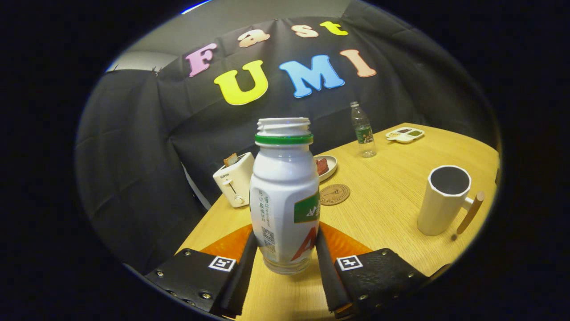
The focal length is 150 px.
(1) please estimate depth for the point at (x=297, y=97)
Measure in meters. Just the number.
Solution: 0.723
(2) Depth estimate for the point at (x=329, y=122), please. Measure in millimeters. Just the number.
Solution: 772
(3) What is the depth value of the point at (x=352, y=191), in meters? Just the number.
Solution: 0.332
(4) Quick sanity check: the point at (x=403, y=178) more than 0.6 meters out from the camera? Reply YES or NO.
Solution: NO
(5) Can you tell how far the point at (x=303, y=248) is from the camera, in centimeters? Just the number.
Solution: 10.3
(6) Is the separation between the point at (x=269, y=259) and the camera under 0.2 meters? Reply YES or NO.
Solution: YES
